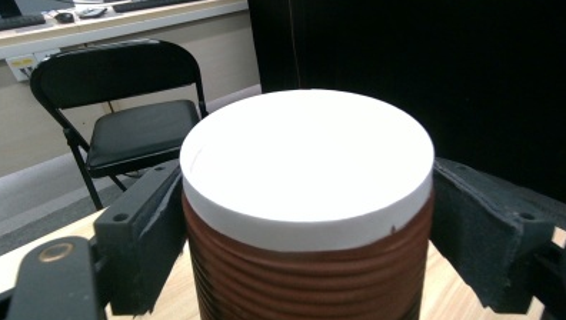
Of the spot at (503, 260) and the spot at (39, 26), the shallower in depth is the spot at (503, 260).
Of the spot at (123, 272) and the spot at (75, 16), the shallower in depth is the spot at (123, 272).
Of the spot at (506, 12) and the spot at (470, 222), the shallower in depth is the spot at (470, 222).
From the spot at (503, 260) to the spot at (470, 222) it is 1.1 cm.
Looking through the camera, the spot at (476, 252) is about 7.6 cm away.
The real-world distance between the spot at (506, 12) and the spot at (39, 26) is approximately 162.0 cm.
